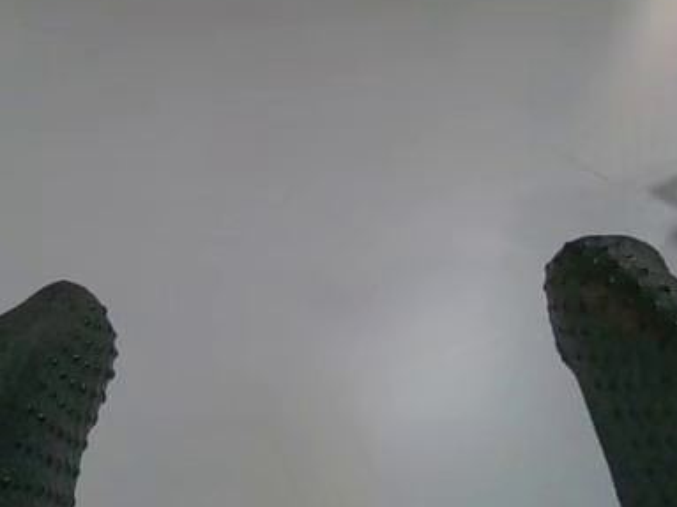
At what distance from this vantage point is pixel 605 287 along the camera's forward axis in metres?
0.09

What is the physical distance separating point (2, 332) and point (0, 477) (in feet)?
0.06

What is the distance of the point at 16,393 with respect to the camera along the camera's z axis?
0.07 meters

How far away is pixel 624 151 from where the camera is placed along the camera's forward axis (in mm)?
375

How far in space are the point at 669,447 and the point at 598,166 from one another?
0.30m

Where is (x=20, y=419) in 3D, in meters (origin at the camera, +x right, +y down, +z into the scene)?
(-0.032, 0.016, 0.069)

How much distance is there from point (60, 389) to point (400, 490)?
0.359 ft

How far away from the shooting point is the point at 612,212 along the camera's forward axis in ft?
1.04

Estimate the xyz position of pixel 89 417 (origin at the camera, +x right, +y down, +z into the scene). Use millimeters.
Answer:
(-33, 22, 92)

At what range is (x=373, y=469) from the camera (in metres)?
0.17

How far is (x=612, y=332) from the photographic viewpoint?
0.09m

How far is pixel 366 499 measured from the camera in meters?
0.17

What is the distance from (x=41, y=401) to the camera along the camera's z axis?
7.3cm

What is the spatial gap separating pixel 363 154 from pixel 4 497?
27.5cm

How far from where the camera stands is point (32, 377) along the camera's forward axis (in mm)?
73

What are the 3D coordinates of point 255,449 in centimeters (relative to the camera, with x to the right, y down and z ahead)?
(-2.0, 4.8, 17.4)
